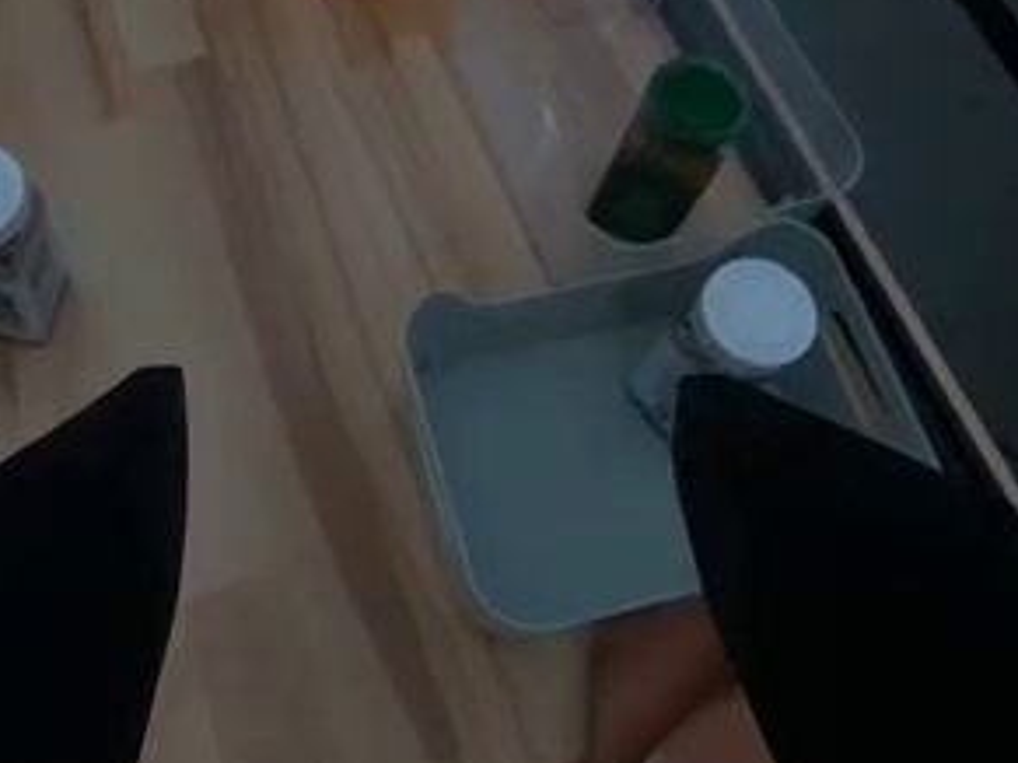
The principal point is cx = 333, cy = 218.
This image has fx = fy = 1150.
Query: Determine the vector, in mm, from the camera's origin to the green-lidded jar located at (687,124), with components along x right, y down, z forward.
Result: (144, -41, 480)
